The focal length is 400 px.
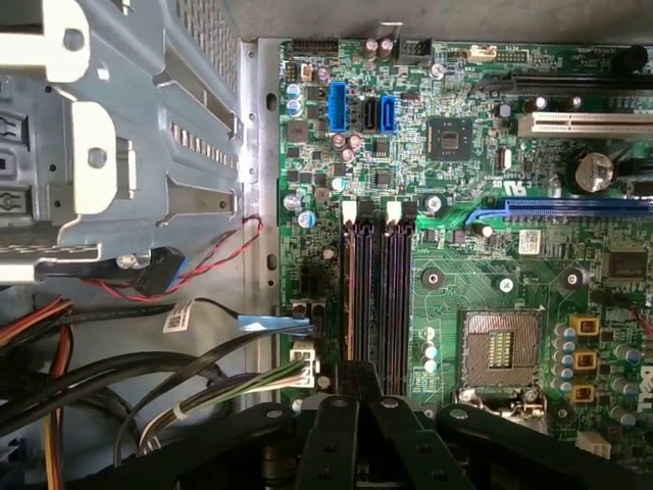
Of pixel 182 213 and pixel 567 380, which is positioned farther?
pixel 567 380

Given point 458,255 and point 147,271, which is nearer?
point 147,271

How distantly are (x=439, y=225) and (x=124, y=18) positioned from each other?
16.7cm

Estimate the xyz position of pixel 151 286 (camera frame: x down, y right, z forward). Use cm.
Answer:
(1.6, -7.5, 17.2)

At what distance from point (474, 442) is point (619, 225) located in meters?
0.176

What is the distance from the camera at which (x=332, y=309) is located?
8.21 inches

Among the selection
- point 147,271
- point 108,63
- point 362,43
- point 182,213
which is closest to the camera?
point 108,63

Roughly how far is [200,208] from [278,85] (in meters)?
0.094

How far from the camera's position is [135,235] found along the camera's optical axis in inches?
3.57

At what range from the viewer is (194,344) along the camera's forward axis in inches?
8.80

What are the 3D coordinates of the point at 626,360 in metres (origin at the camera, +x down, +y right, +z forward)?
(0.061, 0.163, 0.217)

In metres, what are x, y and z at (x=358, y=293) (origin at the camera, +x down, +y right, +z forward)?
(0.022, 0.016, 0.205)

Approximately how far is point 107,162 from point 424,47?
0.176 m

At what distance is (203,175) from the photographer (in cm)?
13.8

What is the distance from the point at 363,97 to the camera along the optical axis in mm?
201

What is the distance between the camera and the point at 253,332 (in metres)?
0.180

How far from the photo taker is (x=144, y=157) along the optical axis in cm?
8.8

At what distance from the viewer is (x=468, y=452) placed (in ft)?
0.331

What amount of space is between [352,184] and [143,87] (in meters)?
0.126

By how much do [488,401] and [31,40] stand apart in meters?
0.235

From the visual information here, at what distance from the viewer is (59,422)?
169mm

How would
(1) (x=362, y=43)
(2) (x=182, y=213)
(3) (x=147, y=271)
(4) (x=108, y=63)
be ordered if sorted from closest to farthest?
(4) (x=108, y=63) → (2) (x=182, y=213) → (3) (x=147, y=271) → (1) (x=362, y=43)

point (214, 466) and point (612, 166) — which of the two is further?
point (612, 166)
